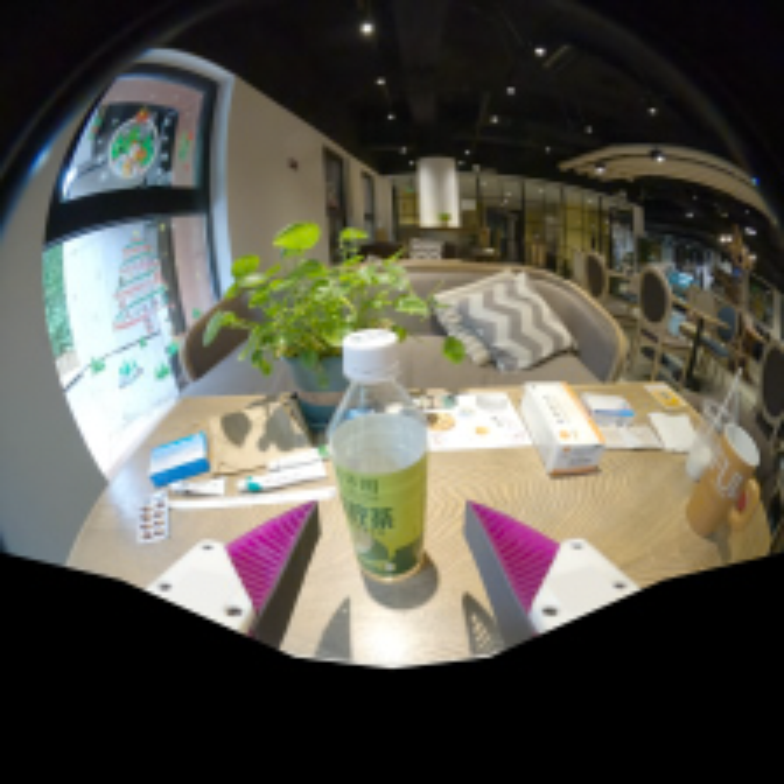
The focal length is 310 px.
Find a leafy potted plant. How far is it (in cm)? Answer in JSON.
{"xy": [306, 306], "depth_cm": 36.6}
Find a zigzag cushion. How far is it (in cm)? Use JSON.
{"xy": [516, 323], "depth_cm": 111.8}
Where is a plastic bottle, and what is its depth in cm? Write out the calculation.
Location: (376, 435)
Edge pixels: (334, 455), (425, 455)
Size in pixels = 425 − 334 = 91 px
True size ≈ 5.2 cm
Depth = focal length × true size / size in pixels = 310 × 5.2 / 91 = 17.7 cm
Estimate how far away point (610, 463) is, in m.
0.341
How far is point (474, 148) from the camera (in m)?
3.902
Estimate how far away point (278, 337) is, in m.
0.379
